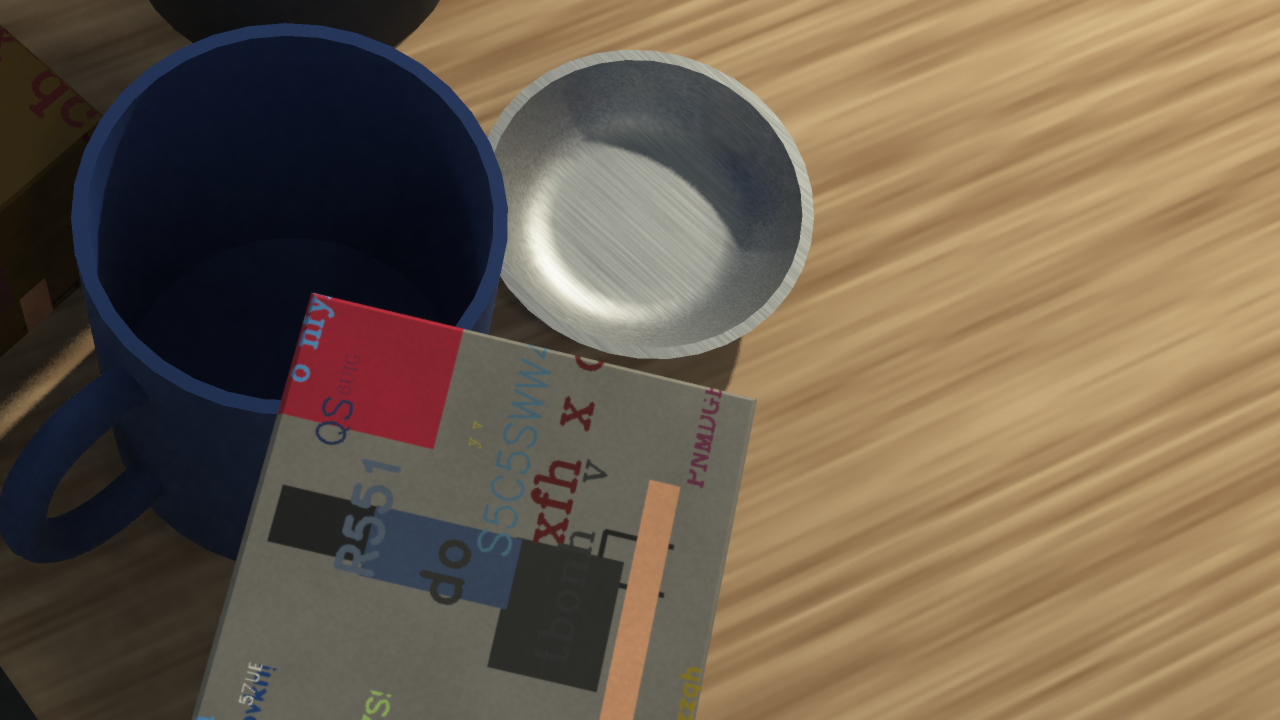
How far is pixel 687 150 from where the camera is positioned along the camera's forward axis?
0.60m

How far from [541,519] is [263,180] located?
0.769ft

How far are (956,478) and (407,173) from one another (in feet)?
0.53

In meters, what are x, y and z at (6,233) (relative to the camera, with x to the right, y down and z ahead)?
(-0.140, -0.028, 0.513)

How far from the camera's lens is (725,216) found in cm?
59.7

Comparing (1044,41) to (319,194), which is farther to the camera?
(1044,41)

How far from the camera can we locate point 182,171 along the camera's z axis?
52.2 cm

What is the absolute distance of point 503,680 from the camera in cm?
32.4

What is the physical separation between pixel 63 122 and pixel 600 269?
0.467ft

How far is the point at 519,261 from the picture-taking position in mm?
577

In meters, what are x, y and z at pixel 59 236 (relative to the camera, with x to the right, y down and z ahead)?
(-0.135, -0.029, 0.537)

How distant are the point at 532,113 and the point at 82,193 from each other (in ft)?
0.50

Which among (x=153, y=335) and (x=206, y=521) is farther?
(x=153, y=335)

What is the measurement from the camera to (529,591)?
0.33m

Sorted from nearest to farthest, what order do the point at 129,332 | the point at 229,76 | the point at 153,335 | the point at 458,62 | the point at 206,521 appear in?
the point at 129,332
the point at 229,76
the point at 206,521
the point at 153,335
the point at 458,62

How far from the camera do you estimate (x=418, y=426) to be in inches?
13.22

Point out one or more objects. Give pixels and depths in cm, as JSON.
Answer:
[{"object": "mug", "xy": [238, 256], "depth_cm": 57.4}]

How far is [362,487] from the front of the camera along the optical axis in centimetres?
33.1
